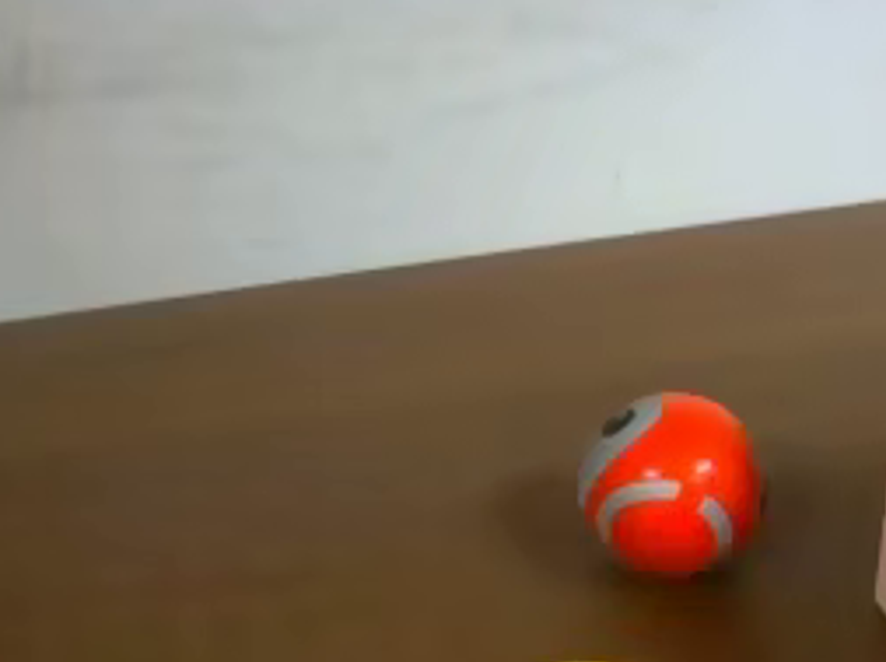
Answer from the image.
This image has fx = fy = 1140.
Question: What's the minimum gripper opening that fits around the red ball, in mm?
Answer: about 56 mm

Question: How far is the red ball from me, looking through this camera, in mm?
Answer: about 348 mm

